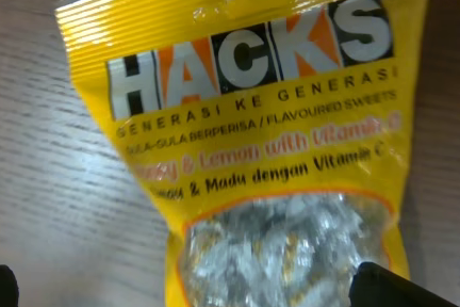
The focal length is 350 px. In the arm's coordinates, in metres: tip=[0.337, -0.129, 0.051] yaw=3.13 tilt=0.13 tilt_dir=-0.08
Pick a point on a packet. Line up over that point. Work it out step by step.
Packet: at (244, 70)
Spot straight below the gripper: (192, 228)
Gap right in the image ≈ 0.014 m
Gap up in the image ≈ 0.053 m
Image right, in the arm's axes = (cos(yaw), sin(yaw)) = (cos(3.13), sin(3.13)) = (-1.000, 0.012)
Image up, in the arm's axes = (-sin(yaw), cos(yaw)) = (-0.012, -1.000)
Move = gap right × image right + gap up × image up = 0.014 × (-1.000, 0.012) + 0.053 × (-0.012, -1.000) = (-0.015, -0.053) m
Target = tip + move = (0.337, -0.129) + (-0.015, -0.053) = (0.322, -0.182) m
Length of the move = √((-0.015)² + (-0.053)²) = 0.055 m
Lined up already (within 0.02 m)? 0.055 ≥ 0.02, so no
